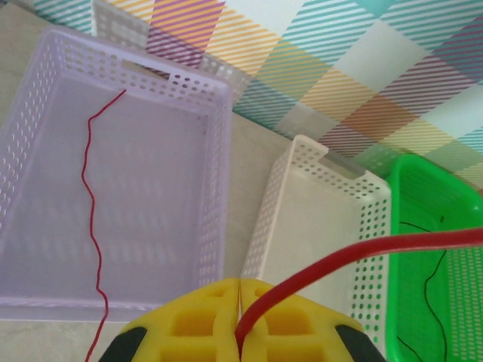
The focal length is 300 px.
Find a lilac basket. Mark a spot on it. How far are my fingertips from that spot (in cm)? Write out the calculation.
Where the fingertips would meet: at (239, 294), depth ≈ 9.3 cm
Lilac basket: at (158, 166), depth ≈ 44.4 cm
Ahead = object depth − fingertip depth = 44.4 − 9.3 = 35.1 cm
Right of the fingertips ≈ -11.8 cm
Down from the fingertips ≈ -5.9 cm
Distance = √(ahead² + right² + down²) = √(35.1² + (-11.8)² + (-5.9)²) = 37.5 cm
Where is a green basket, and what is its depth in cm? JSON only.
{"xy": [432, 201], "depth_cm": 62.3}
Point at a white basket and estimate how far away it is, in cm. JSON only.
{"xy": [324, 204], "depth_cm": 54.3}
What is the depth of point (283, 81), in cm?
47.5
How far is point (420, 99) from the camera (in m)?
0.447
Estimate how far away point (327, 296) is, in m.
0.479
